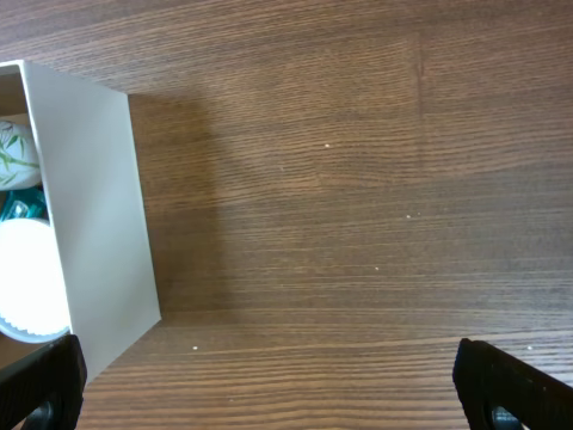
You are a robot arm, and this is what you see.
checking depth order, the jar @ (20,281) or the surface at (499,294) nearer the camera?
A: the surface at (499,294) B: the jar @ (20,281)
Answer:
B: the jar @ (20,281)
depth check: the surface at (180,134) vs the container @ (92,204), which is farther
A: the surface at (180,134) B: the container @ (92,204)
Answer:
A: the surface at (180,134)
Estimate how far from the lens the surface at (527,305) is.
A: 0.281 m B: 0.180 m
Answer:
A: 0.281 m
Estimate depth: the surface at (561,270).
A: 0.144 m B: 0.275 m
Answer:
B: 0.275 m
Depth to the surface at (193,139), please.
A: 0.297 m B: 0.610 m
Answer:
A: 0.297 m
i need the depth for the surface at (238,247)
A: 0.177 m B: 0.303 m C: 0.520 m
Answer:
B: 0.303 m
